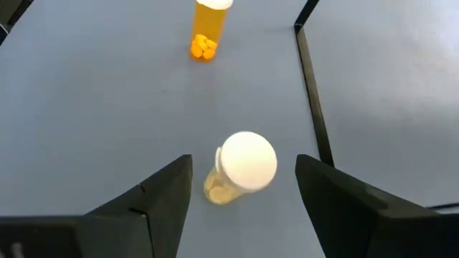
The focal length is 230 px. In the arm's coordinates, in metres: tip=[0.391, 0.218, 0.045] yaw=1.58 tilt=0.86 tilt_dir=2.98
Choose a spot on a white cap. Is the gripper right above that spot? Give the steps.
White cap: pixel (240, 168)
Going straight down, the gripper lands at: (251, 167)
Offset right in the picture ~ -0.007 m
Offset up in the picture ~ -0.004 m
Picture right, in the arm's axes = (cos(yaw), sin(yaw)) = (cos(1.58), sin(1.58)) = (-0.009, 1.000)
Picture up, in the arm's axes = (-sin(yaw), cos(yaw)) = (-1.000, -0.009)
Move = offset right * picture right + offset up * picture up = -0.007 * (-0.009, 1.000) + (-0.004) * (-1.000, -0.009) = (0.004, -0.007) m
Target = tip + move = (0.391, 0.218) + (0.004, -0.007) = (0.395, 0.211) m
Distance to move = sqrt(0.004**2 + (-0.007)**2) = 0.008 m
Lined up (within 0.02 m)? 0.008 < 0.02, so yes
